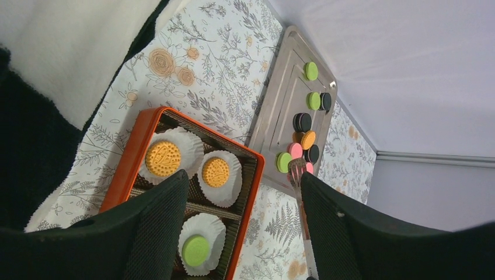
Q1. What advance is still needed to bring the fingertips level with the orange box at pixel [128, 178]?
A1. 0.067m

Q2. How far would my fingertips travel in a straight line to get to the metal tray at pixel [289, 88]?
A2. 0.444m

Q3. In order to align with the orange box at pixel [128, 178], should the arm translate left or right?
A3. left

